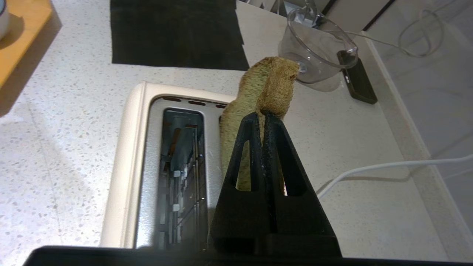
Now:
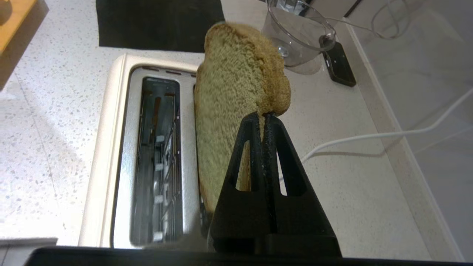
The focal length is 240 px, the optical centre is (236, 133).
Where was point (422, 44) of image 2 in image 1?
[453, 62]
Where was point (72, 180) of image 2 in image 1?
[78, 212]
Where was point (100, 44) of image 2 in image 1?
[113, 61]
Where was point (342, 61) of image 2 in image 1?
[361, 76]
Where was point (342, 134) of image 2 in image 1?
[364, 156]
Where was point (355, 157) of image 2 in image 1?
[379, 182]
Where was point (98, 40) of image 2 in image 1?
[111, 57]
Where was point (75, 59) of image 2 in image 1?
[86, 77]
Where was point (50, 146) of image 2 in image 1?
[57, 173]
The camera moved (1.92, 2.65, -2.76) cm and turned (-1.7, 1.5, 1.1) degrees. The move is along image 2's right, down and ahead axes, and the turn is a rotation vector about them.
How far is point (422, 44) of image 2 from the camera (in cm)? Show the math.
Same point in image 1: (453, 62)
Lens distortion: small
Corrected for the turn = (453, 62) rotated by (1.7, -1.5, -1.1) degrees = (442, 52)
Shift in x = 442 - 422 = 20 px
Pixels from centre = 442 - 236 = 206 px
Depth = (focal length * move right - pixels from centre * move ahead) / shift = (240 * 1.92 - 206 * (-2.76)) / 20 = (460.8 - (-568.56)) / 20 = 1029.36 / 20 = 51.5 cm
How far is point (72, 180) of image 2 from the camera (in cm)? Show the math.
Same point in image 1: (78, 212)
Lens distortion: small
Corrected for the turn = (78, 212) rotated by (1.7, -1.5, -1.1) degrees = (72, 209)
Shift in y = 209 - 180 = 29 px
Pixels from centre = 209 - 133 = 76 px
Depth = (focal length * move down - pixels from centre * move ahead) / shift = (240 * 2.65 - 76 * (-2.76)) / 29 = (636 - (-209.76)) / 29 = 845.76 / 29 = 29.2 cm
